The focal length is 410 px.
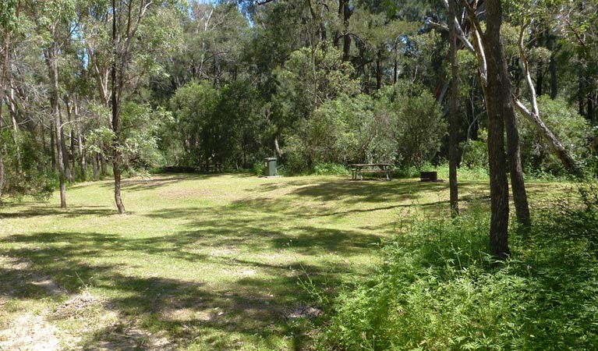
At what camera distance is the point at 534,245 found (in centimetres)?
475

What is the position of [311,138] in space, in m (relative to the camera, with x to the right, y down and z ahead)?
(0.71, -2.11, 23.45)

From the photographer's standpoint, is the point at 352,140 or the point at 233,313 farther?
the point at 352,140

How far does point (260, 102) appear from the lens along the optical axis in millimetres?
30797

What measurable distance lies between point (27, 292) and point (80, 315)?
1268 millimetres

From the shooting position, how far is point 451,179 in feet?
29.5

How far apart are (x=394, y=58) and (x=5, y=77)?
2813cm

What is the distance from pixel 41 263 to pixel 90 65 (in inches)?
602

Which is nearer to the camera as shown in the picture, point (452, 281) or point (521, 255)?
point (452, 281)

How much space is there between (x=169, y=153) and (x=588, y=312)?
113 ft

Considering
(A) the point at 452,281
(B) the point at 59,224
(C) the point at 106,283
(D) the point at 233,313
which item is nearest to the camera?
(A) the point at 452,281

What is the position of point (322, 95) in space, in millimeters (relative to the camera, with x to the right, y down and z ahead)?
(1478, -5051, 26062)

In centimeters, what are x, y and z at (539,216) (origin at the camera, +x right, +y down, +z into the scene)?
(366, 62, 627)

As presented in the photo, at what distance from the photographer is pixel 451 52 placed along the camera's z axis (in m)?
9.14

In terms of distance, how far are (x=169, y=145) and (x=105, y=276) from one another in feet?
95.4

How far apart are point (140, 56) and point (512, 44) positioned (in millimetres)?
16048

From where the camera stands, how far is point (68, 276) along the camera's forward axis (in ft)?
19.9

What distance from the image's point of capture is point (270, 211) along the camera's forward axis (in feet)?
47.1

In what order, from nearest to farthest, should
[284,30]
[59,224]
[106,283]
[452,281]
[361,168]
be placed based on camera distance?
[452,281] → [106,283] → [59,224] → [361,168] → [284,30]

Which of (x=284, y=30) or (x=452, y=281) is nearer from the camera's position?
(x=452, y=281)

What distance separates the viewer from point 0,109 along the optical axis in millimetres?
14836

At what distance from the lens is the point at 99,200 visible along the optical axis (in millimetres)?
18219

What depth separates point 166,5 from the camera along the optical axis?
1284cm
